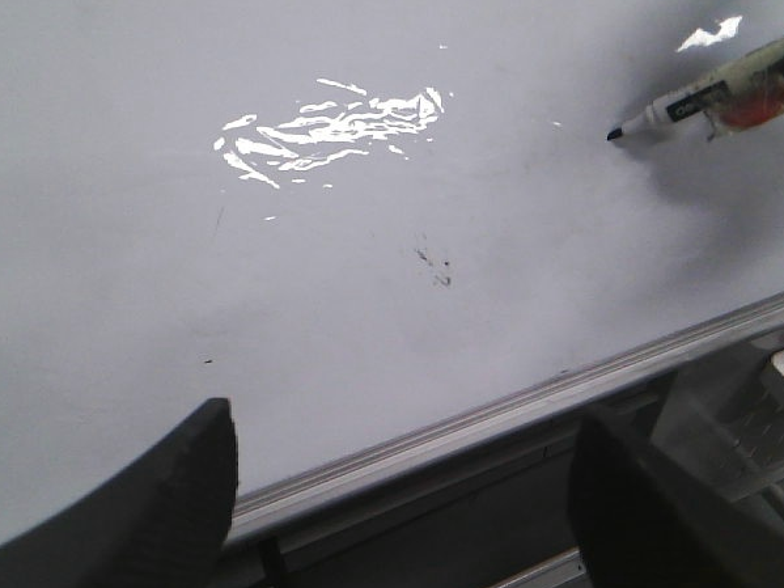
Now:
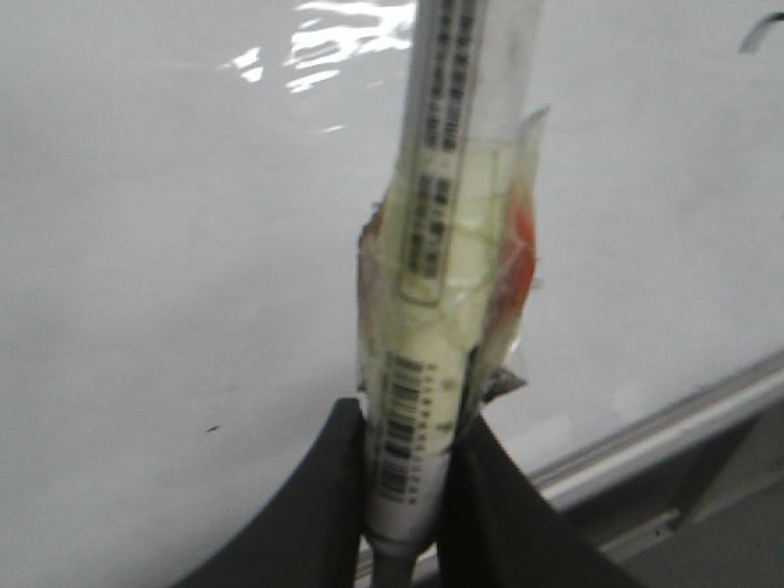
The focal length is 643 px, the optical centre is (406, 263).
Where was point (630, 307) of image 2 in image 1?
[519, 299]
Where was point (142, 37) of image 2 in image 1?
[202, 88]
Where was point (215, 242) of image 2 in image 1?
[233, 222]
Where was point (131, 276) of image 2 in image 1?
[176, 240]
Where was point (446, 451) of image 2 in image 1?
moved
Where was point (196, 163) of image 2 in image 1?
[227, 169]
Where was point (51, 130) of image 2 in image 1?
[138, 140]
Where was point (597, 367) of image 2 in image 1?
[495, 342]
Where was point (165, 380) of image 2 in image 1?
[190, 314]
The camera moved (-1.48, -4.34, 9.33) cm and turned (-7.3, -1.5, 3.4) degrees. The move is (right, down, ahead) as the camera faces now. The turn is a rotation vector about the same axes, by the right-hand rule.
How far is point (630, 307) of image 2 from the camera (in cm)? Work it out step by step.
Same point in image 1: (519, 299)
Lens distortion: small
Corrected for the turn = (519, 299) rotated by (7.3, 1.5, -3.4) degrees = (536, 210)
Shift in y = 210 - 307 = -97 px
Pixels from centre = 210 - 263 = -53 px
Depth = (focal length * move down - pixels from centre * move ahead) / shift = (643 * (-4.34) - (-53) * 9.33) / (-97) = (-2790.62 - (-494.49)) / (-97) = -2296.13 / (-97) = 23.7 cm
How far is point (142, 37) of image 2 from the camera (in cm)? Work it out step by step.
Same point in image 1: (202, 88)
Lens distortion: small
Corrected for the turn = (202, 88) rotated by (7.3, 1.5, -3.4) degrees = (199, 11)
Shift in x = 199 - 142 = 57 px
Pixels from centre = 199 - 406 = -207 px
Depth = (focal length * move right - pixels from centre * move ahead) / shift = (643 * (-1.48) - (-207) * 9.33) / 57 = (-951.64 - (-1931.31)) / 57 = 979.67 / 57 = 17.2 cm
